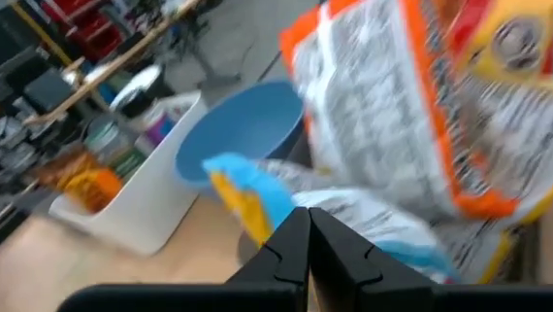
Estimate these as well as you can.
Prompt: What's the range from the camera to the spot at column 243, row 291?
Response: 0.034 m

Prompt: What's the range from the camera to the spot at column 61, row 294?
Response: 0.278 m

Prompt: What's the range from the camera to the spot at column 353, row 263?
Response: 0.065 m

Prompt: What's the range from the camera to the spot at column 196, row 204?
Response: 0.291 m

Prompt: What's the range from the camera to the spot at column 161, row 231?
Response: 0.280 m

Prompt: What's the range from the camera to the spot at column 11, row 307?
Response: 0.296 m

